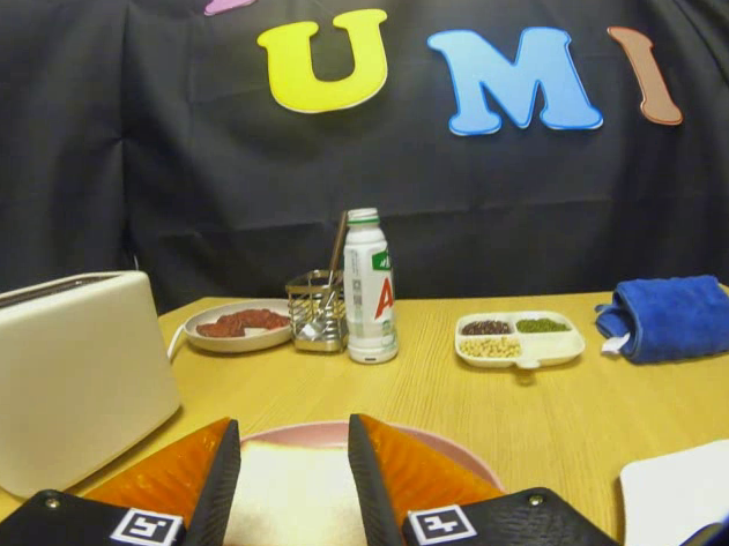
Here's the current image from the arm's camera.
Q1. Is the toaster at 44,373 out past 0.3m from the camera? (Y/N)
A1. N

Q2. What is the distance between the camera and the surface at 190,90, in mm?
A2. Approximately 778mm

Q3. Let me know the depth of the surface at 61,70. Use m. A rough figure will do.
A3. Approximately 0.59m

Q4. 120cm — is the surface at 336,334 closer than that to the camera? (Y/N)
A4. Y

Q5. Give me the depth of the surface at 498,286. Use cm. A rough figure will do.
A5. Approximately 76cm

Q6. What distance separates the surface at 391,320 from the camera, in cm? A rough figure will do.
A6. Approximately 46cm

